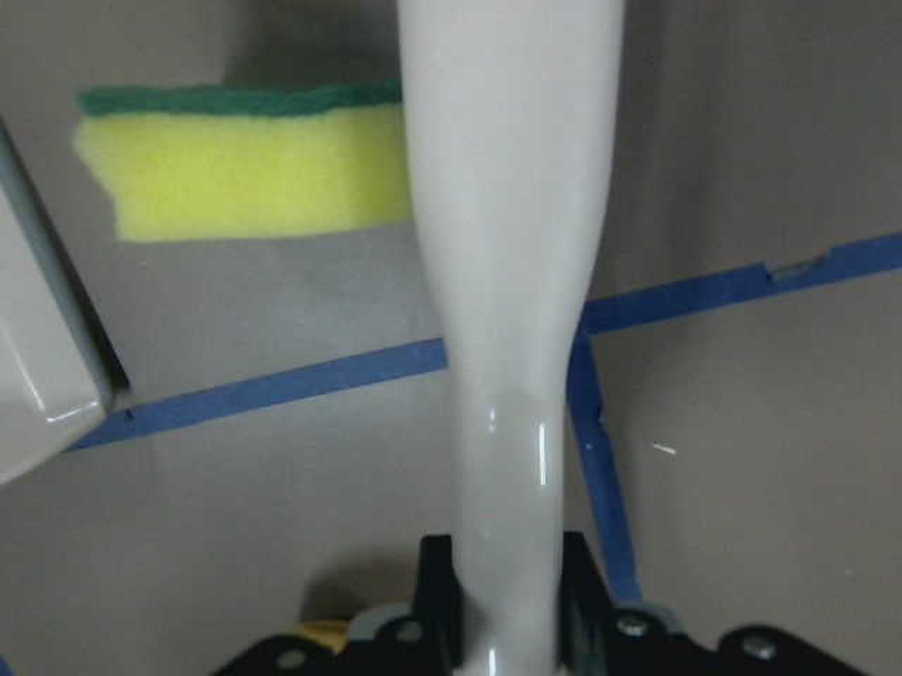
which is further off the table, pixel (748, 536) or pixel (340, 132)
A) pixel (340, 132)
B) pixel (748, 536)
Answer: A
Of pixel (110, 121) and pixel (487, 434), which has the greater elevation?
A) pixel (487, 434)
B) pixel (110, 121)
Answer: A
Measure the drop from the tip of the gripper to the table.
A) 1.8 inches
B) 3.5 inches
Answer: A
